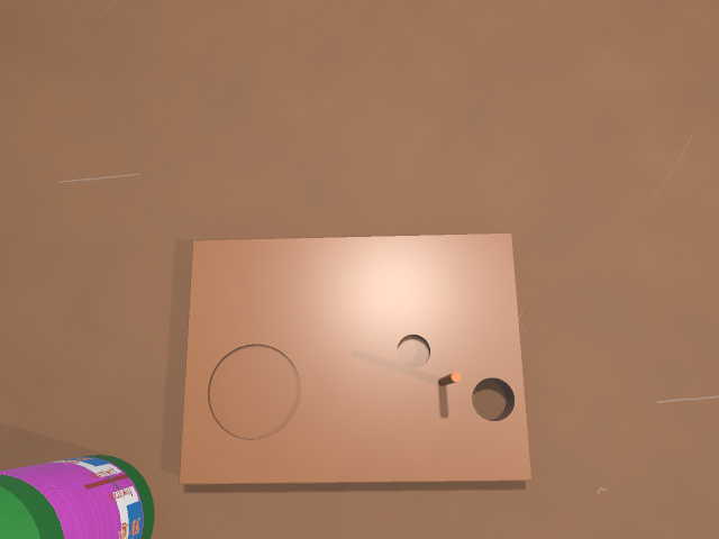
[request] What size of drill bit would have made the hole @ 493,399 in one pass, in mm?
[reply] 22
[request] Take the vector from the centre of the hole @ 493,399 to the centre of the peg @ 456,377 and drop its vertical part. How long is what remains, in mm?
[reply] 27
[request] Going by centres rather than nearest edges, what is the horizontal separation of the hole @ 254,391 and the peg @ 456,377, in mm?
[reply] 98
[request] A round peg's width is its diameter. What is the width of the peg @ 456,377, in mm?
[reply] 4
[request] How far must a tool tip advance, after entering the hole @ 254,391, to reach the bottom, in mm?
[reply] 4
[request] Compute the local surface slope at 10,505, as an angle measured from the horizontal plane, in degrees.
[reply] 56
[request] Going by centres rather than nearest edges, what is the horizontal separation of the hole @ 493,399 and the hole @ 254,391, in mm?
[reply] 124
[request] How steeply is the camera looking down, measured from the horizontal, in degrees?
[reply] 76
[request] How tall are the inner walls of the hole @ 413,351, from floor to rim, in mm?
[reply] 8
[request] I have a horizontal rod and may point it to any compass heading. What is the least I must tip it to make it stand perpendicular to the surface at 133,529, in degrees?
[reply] 0
